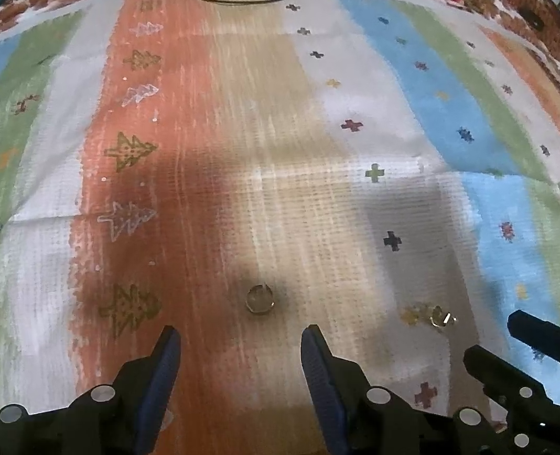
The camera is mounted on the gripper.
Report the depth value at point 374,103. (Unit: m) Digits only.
0.303
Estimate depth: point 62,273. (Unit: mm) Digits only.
189
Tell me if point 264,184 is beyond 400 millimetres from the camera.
No.
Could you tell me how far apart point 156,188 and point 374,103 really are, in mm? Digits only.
226
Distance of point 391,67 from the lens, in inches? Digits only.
13.5
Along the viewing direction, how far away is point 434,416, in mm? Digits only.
71
